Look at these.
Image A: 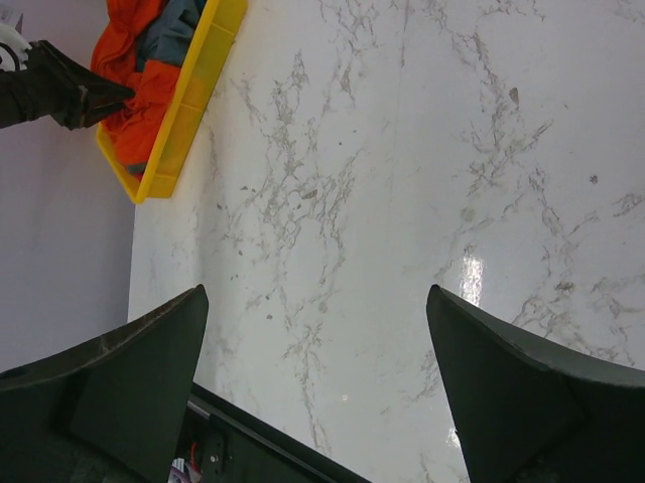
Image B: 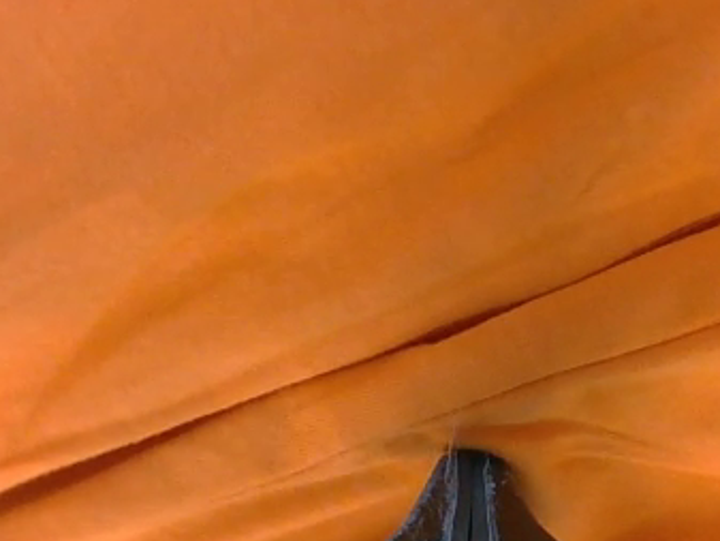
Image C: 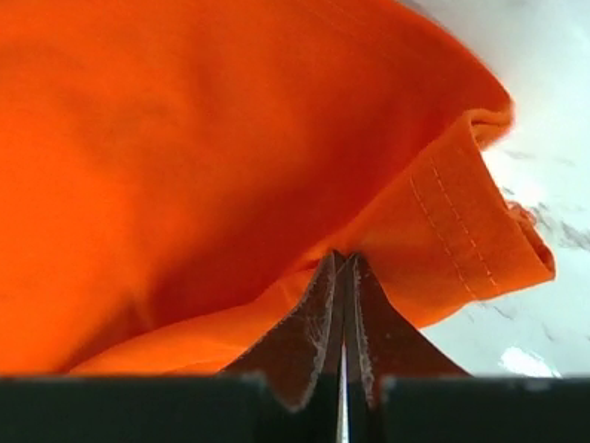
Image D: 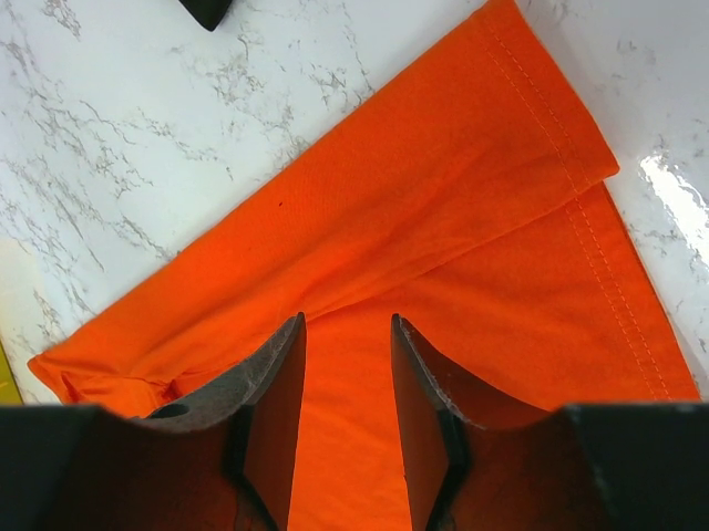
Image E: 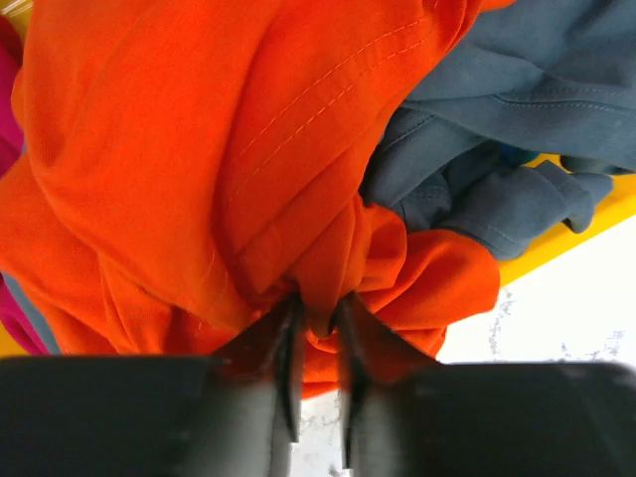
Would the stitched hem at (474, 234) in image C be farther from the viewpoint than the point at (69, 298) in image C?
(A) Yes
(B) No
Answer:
B
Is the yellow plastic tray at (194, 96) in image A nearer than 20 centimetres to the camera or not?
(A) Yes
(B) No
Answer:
B
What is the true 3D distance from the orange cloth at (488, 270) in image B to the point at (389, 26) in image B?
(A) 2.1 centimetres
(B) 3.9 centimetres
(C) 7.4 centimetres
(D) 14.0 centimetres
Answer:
B
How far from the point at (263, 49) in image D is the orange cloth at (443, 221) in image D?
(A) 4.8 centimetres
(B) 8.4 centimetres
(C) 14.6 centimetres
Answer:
C
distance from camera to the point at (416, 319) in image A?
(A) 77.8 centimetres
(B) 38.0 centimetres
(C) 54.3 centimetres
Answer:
B
